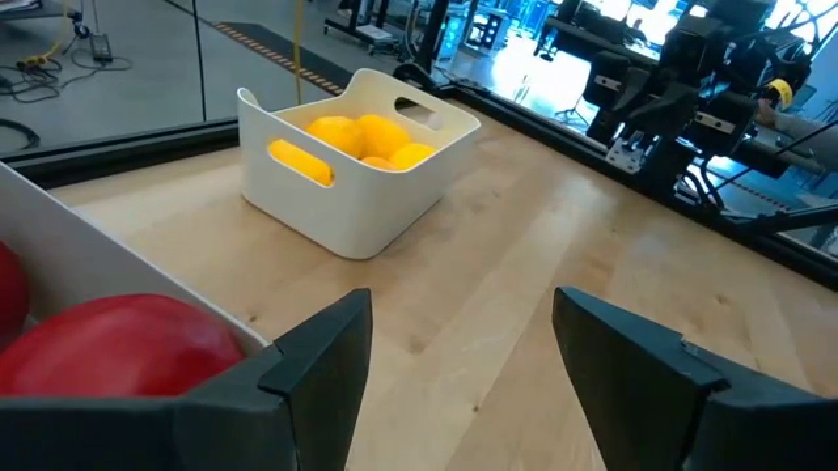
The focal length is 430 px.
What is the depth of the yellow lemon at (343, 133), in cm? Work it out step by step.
True span ≈ 4.8 cm
Endpoints: (316, 119), (363, 144)
Span in pixels = √((363 − 316)² + (144 − 119)²) = 53 px
Depth = focal length × true span / span in pixels = 430 × 4.8 / 53 = 38.9 cm
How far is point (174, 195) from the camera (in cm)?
31.1
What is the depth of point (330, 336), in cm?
7.7
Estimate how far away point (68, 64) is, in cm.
214.1
